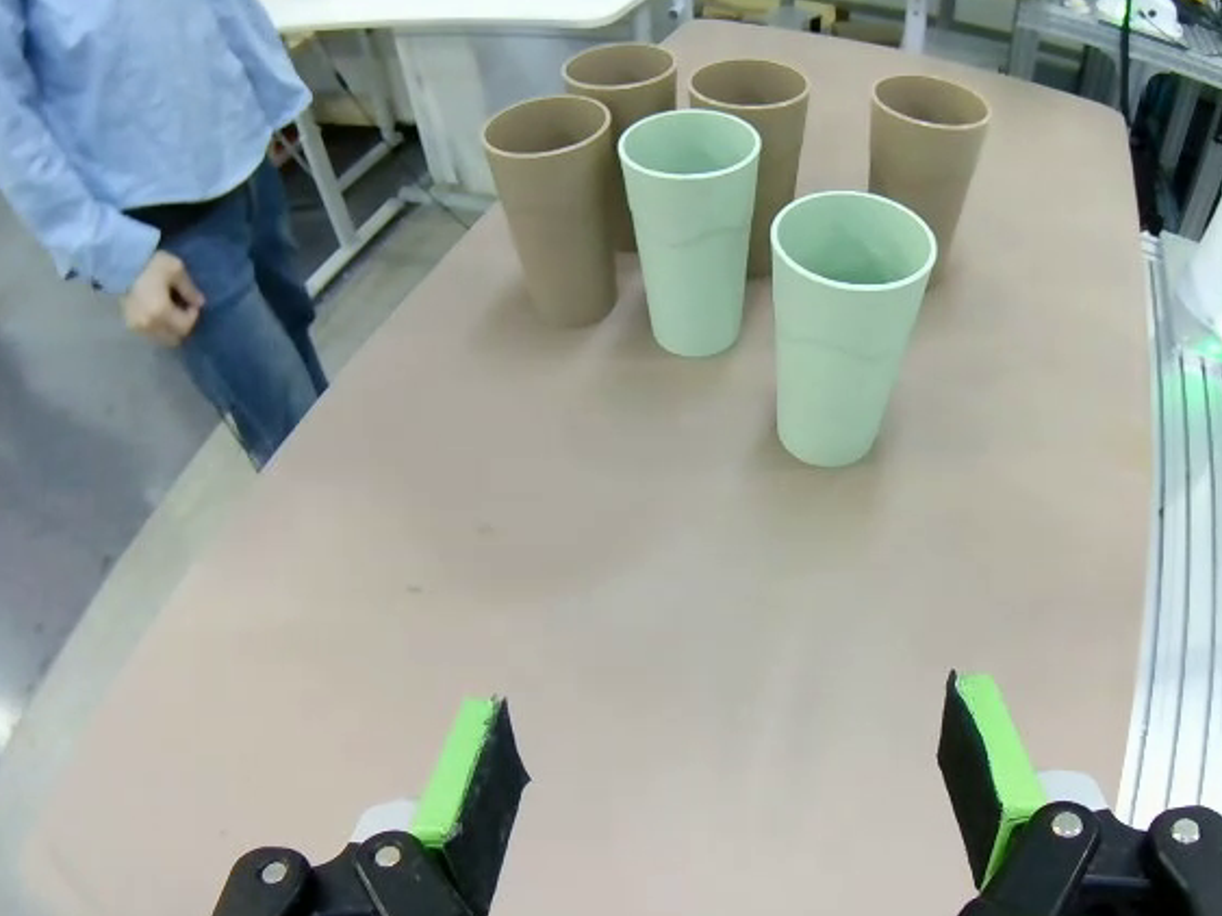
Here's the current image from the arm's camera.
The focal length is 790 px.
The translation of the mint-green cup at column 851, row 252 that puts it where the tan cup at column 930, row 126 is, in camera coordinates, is 6.9 centimetres to the right, 10.2 centimetres up and 2.9 centimetres forward.
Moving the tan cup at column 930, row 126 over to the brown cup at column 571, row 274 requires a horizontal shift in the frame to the left.
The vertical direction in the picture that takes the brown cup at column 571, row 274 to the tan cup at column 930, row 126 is up.
